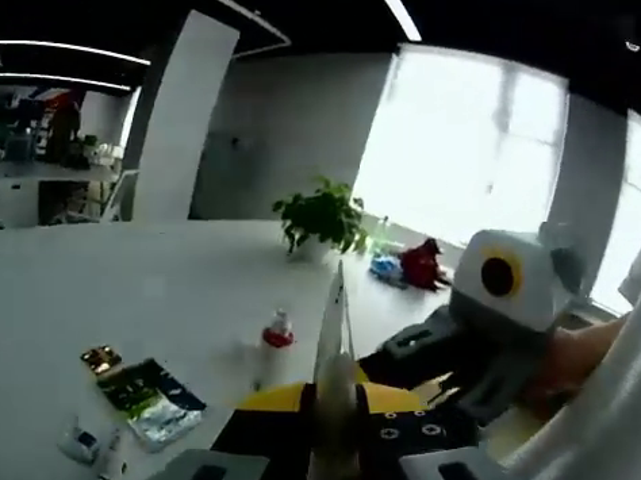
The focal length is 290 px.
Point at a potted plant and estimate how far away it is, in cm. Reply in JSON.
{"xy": [323, 219], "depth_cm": 110.7}
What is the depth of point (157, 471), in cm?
22.5
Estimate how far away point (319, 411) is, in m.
0.098
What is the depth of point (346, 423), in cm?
9.2
